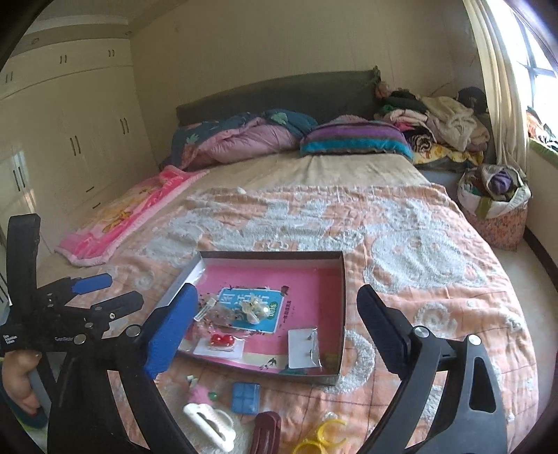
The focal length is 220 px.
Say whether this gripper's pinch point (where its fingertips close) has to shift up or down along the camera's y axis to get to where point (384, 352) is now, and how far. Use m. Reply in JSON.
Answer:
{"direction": "down", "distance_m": 0.019}

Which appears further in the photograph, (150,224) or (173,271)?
(150,224)

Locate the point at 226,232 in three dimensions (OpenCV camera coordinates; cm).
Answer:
(-13.4, 0.8, 55.4)

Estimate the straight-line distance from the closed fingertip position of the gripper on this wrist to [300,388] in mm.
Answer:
178

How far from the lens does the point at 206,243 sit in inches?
20.70

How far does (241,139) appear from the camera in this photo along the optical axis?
1.259m

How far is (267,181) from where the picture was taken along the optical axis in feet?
2.849

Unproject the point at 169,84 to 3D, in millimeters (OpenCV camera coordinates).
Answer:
(-1343, -1795, 1957)

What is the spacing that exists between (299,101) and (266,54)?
0.698m

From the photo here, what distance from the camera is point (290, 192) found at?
2.304 ft

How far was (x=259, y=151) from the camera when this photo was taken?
127.9 cm

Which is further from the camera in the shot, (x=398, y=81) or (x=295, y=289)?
(x=398, y=81)

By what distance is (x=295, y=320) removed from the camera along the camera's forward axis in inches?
11.82

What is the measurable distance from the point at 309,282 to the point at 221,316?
159 mm

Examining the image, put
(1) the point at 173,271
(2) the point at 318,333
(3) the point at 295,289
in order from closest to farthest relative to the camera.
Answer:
(2) the point at 318,333
(3) the point at 295,289
(1) the point at 173,271

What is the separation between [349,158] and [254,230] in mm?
723

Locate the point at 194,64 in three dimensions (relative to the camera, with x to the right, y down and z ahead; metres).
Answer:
(-0.959, -1.908, 1.800)

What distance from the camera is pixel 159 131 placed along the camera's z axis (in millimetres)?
2334

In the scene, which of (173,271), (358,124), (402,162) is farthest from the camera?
(358,124)

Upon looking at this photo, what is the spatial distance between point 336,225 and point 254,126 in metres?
1.072

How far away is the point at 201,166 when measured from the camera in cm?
134.0

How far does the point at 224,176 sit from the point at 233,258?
76.3cm

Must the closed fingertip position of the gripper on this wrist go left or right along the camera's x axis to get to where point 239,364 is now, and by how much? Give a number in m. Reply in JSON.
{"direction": "left", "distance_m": 0.053}

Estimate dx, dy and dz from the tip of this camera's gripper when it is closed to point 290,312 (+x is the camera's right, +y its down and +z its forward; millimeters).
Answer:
(19, 92, 186)

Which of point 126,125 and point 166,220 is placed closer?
point 166,220

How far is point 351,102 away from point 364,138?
2.969 ft

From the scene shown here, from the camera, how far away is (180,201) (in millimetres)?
889
